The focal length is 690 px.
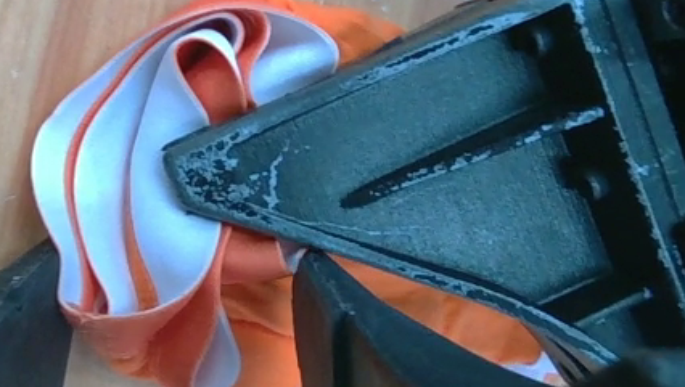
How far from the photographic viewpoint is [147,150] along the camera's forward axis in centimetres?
13.4

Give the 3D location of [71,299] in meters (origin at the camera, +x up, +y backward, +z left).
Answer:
(-0.021, -0.127, 0.052)

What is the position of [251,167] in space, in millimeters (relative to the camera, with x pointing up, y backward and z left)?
(5, -134, 18)

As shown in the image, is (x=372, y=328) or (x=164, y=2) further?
(x=164, y=2)

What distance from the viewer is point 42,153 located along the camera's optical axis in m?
0.132

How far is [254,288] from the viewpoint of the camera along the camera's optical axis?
151 millimetres

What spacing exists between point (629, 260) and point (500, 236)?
0.024 m

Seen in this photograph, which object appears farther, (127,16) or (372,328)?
(127,16)

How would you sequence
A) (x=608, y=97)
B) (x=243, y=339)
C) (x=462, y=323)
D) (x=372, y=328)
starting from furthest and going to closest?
(x=462, y=323)
(x=243, y=339)
(x=608, y=97)
(x=372, y=328)

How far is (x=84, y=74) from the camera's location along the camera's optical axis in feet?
0.459

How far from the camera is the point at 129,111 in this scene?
0.442ft

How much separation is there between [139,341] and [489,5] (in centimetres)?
9.6

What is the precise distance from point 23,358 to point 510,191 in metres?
0.096

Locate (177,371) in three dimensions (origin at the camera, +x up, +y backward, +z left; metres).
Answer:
(-0.038, -0.142, 0.035)

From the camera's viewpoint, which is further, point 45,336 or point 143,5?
point 143,5

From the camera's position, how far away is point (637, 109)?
0.435 ft

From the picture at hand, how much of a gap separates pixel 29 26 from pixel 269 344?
0.289 feet

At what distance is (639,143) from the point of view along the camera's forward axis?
0.133m

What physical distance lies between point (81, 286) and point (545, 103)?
98 millimetres

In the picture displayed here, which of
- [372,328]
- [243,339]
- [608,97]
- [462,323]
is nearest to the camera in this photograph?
[372,328]

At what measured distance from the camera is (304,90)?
13.6 centimetres

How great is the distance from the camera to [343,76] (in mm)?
134
